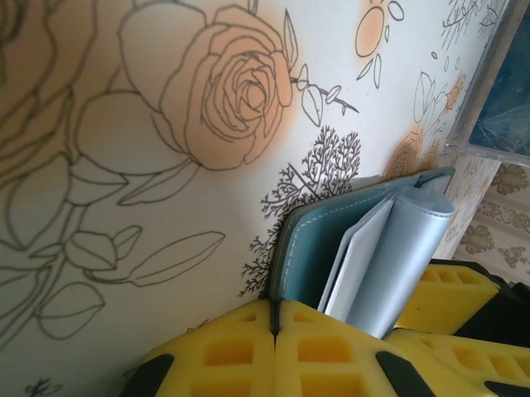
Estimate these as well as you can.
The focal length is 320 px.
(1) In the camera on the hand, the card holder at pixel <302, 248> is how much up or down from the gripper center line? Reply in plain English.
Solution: Approximately 21 mm up.
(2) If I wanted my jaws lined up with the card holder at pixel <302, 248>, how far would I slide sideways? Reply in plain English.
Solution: Estimate: 8 mm to the right.
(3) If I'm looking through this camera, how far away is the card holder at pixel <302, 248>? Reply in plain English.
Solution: About 88 mm from the camera.
